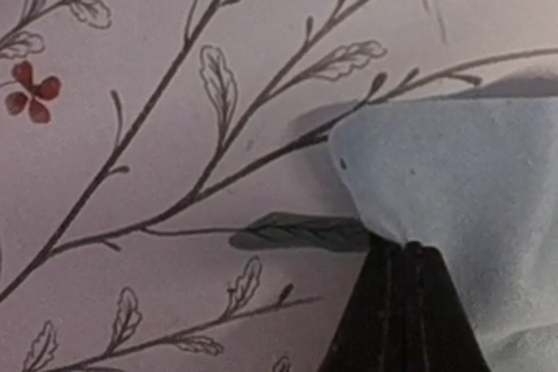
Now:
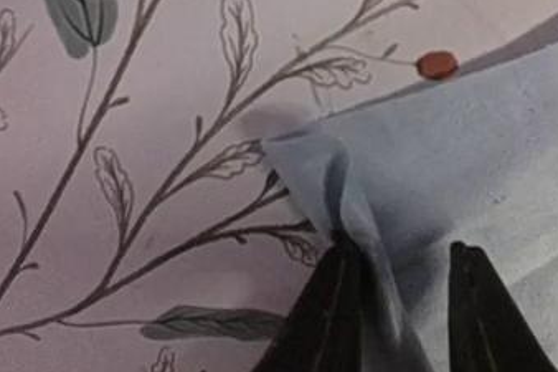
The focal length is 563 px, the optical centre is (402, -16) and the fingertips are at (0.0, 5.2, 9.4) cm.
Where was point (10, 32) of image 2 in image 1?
out of view
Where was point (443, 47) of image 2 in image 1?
out of view
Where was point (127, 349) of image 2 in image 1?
[213, 260]
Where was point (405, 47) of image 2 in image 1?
out of view
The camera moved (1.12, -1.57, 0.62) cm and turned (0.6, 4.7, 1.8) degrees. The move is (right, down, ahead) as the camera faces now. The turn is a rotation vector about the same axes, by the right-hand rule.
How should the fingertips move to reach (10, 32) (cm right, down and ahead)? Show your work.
In image 1: out of view, so can't triangulate
Estimated depth ~ 8.6 cm
Right of the camera ~ -7.2 cm
Down from the camera ~ 0.9 cm
Offset = (right, down, depth) - fingertips = (-7.2, 0.9, 8.6) - (0.0, 5.2, 9.4) = (-7.2, -4.3, -0.8) cm
Between the fingers? no
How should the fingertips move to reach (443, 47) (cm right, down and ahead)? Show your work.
In image 1: out of view, so can't triangulate
Estimated depth ~ 10.7 cm
Right of the camera = (x - centre x) * depth / focal length = (443 - 402) * 10.7 / 563 = 0.8 cm
Down from the camera = (y - centre y) * depth / focal length = (47 - (-16)) * 10.7 / 563 = 1.2 cm
Offset = (right, down, depth) - fingertips = (0.8, 1.2, 10.7) - (0.0, 5.2, 9.4) = (0.8, -4.0, 1.3) cm
Between the fingers? no
